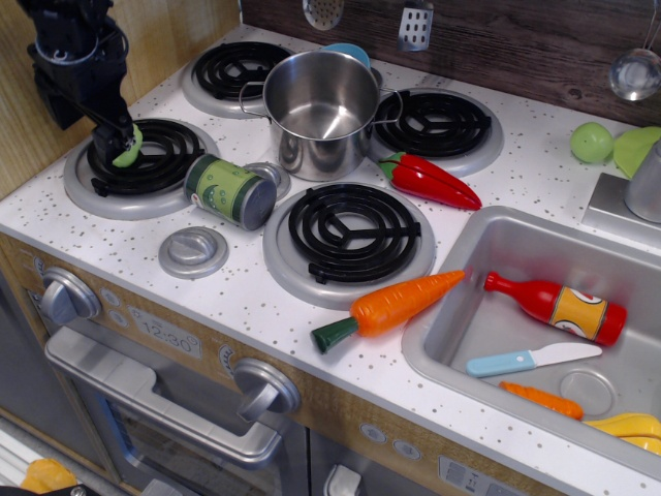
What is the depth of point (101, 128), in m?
0.467
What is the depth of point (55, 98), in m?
0.493
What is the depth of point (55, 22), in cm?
39.1
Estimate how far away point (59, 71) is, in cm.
43.9
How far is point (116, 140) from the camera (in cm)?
47.6
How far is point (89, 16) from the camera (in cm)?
38.8
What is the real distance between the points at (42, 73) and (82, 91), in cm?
5.5
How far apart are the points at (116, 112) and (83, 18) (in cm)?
7.5
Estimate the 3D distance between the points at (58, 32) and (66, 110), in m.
0.124
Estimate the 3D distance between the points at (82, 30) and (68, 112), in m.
0.131
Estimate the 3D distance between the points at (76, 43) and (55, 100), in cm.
10.4
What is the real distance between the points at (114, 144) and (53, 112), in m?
0.069
